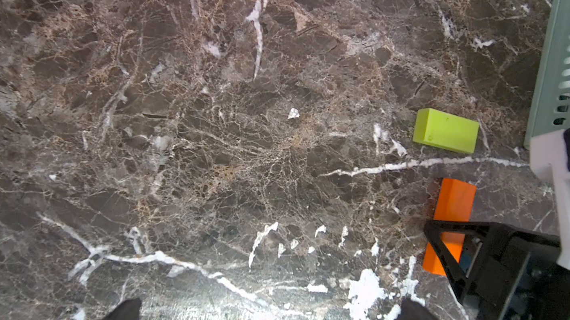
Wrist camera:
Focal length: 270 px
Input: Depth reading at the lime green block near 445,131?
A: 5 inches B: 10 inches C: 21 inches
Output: B
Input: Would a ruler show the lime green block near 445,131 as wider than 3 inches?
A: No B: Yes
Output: A
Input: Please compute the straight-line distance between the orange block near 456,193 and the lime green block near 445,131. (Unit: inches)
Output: 2 inches
